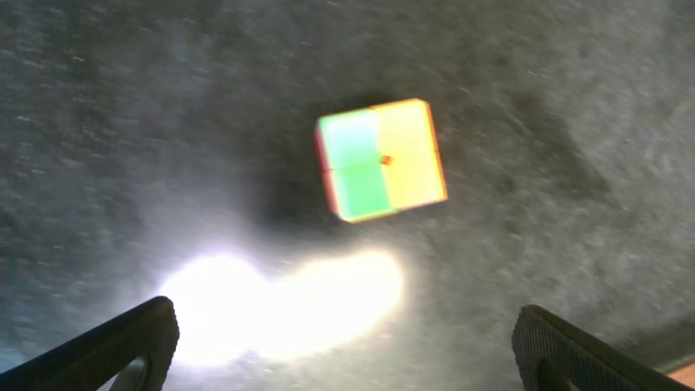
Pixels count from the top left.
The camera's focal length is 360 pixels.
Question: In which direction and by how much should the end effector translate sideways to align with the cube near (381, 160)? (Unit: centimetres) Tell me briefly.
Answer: 1.5cm right to line up with the cube near (381, 160).

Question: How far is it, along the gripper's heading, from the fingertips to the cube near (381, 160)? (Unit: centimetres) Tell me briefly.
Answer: 8.7cm from the fingertips.

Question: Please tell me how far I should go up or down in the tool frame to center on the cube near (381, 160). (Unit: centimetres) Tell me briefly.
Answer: Jog 0.9cm up.

